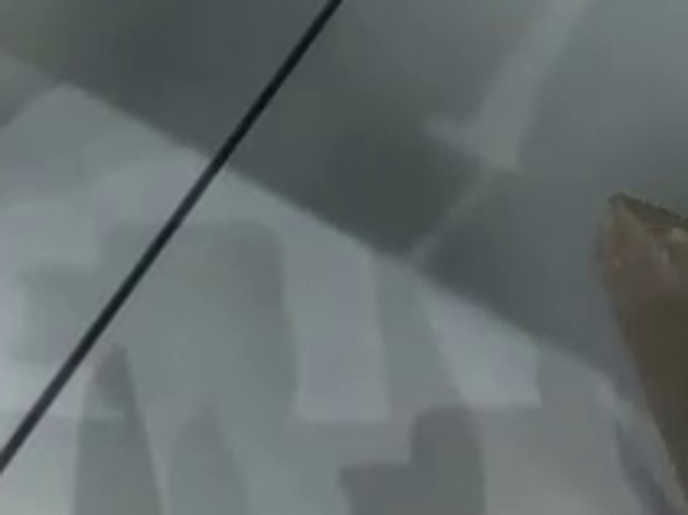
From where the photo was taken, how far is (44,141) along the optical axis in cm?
28.5

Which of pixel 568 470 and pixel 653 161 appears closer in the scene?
pixel 568 470

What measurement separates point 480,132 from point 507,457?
0.306 feet

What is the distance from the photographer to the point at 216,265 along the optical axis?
0.28 m

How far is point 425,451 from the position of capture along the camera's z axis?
0.868ft

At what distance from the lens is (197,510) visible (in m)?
0.25

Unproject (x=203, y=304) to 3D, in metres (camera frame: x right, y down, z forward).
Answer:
(-0.036, 0.012, 0.272)

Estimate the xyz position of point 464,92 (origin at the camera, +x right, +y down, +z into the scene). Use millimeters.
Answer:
(32, -47, 316)

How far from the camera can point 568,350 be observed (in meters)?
0.28

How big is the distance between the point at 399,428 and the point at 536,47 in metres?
0.13

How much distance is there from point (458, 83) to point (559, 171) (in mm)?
38

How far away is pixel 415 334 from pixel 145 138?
0.09 metres

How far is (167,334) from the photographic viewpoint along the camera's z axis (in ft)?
0.87

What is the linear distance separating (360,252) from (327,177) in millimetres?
24

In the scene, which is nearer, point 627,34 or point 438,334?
point 438,334

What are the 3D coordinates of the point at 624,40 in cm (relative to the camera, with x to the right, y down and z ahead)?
(7.9, -6.3, 33.1)

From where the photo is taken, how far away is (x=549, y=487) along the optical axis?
26.6 centimetres

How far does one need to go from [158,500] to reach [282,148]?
0.10 meters

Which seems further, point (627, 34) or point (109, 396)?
point (627, 34)

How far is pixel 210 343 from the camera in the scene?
267mm

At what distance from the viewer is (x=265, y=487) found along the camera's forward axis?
0.829ft
